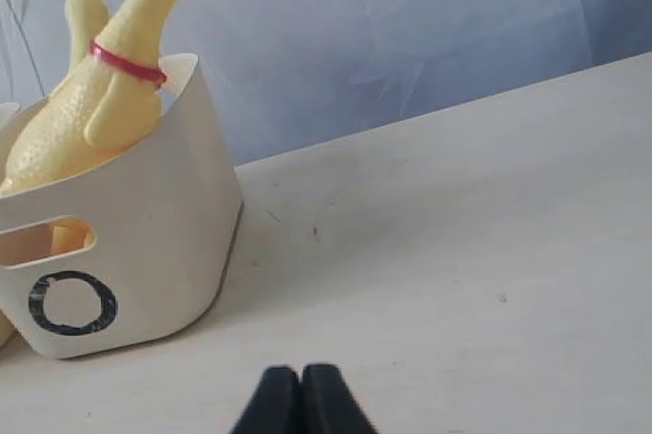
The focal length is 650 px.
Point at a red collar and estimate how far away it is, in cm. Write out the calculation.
Location: (150, 73)
Opposite edges: (90, 48), (165, 80)
Span in pixels = sqrt((165 - 90)^2 + (80 - 48)^2) = 82 px
True span ≈ 4.9 cm
Distance from the camera = focal length * true span / span in pixels = 650 * 4.9 / 82 = 38.8 cm
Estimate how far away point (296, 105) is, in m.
0.83
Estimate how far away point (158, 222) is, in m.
0.44
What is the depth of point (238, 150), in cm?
87.2
